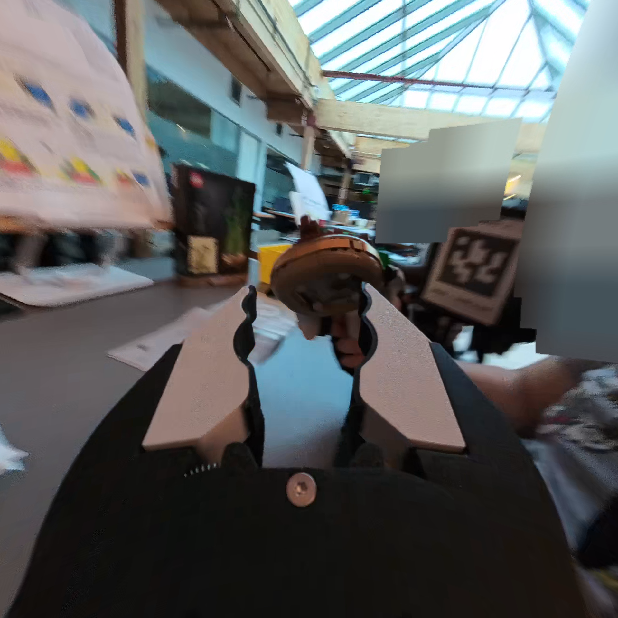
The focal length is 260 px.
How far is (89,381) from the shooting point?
29.7 cm

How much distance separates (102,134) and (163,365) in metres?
0.613

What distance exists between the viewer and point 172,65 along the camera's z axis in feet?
13.590

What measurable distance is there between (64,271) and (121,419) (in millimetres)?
687

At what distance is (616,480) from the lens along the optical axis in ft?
0.635

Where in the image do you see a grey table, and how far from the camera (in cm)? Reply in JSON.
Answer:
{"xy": [67, 351], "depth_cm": 33.7}

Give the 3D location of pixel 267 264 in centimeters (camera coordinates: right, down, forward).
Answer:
(-12.0, -12.9, 75.0)

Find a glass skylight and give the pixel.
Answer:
(451,50)

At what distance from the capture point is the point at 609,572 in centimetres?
16.3

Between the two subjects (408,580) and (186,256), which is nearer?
(408,580)

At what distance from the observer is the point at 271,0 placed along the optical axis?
154.86 inches

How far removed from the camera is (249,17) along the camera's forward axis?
12.006 feet

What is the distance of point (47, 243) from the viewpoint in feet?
5.100

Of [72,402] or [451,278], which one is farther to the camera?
[451,278]

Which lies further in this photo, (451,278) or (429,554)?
(451,278)

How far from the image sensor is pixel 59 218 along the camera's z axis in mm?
406

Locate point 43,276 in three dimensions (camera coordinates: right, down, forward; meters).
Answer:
(-0.522, -0.065, 0.510)

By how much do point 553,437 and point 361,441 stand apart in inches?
7.78

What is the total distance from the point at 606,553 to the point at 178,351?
279mm
